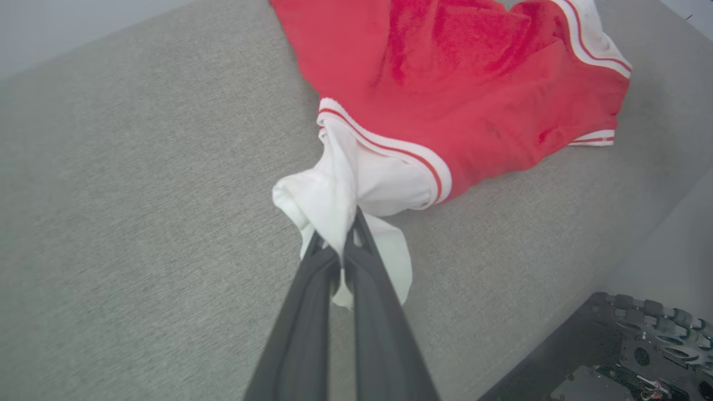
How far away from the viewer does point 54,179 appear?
8.54 inches

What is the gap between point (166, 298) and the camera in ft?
0.604

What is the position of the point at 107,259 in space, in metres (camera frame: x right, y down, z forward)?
(-0.180, 0.049, 0.191)

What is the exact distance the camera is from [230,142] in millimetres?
231

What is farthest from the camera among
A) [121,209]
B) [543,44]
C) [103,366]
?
[543,44]

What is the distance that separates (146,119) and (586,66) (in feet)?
1.415

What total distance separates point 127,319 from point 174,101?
0.186 meters

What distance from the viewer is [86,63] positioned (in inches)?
11.13

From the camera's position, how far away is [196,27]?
30.2 centimetres

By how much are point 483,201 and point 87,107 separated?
375mm

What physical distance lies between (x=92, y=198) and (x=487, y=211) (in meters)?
0.319

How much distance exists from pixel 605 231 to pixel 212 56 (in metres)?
0.411

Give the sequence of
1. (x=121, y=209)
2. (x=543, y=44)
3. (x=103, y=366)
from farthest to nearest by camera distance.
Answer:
1. (x=543, y=44)
2. (x=121, y=209)
3. (x=103, y=366)

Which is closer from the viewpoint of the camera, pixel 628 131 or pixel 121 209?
pixel 121 209

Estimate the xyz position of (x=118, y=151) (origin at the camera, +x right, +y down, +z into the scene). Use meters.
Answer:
(-0.203, -0.035, 0.227)

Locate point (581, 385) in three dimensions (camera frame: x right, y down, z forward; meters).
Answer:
(0.338, 0.289, 0.382)

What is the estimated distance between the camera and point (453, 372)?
192mm

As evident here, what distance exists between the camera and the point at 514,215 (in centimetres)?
22.5

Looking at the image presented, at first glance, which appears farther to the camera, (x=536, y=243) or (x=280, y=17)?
(x=280, y=17)

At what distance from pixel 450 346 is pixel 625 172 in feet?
0.781

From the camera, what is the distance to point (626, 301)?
1.343 feet

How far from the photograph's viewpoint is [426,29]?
0.269m

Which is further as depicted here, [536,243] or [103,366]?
[536,243]
